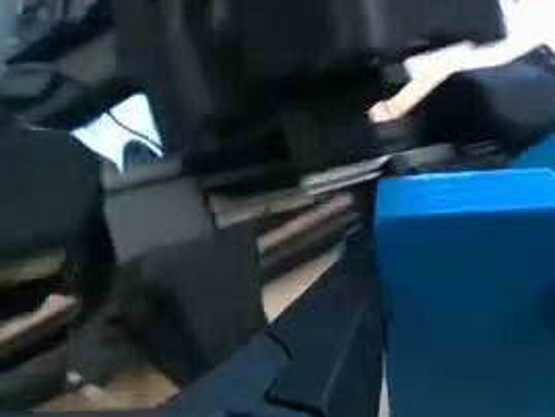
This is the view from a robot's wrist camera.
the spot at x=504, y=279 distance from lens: 9.2 centimetres
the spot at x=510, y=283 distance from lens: 9.2 centimetres
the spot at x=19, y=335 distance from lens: 60.0 centimetres
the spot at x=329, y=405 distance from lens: 6.7 centimetres
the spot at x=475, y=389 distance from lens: 10.3 centimetres
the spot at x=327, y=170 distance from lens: 17.9 centimetres
